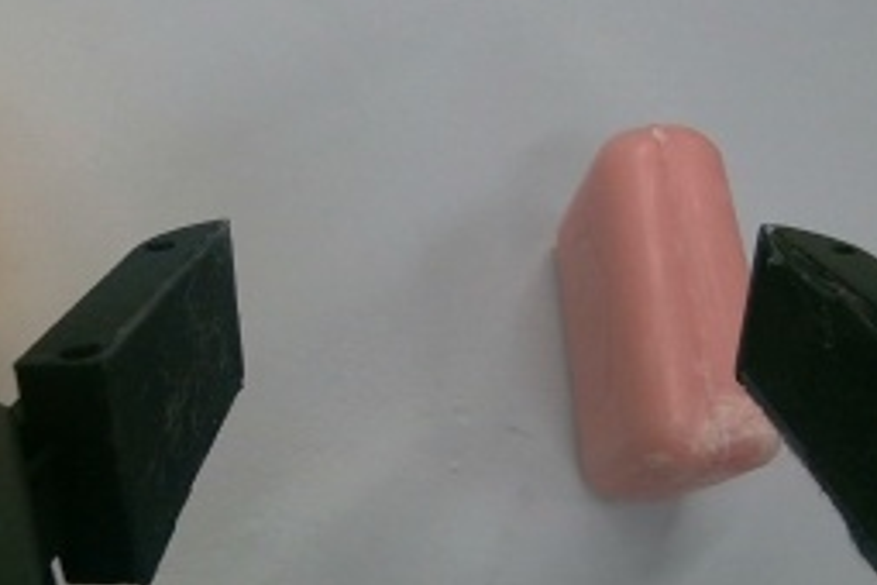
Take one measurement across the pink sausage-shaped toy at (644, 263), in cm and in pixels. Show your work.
True size ≈ 7.7 cm
Edges: (620, 136), (687, 491)
Apparent size = √((687 − 620)² + (491 − 136)²) = 361 px
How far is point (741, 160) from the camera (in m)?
0.23
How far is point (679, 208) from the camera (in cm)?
15.7
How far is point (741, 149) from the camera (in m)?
0.23
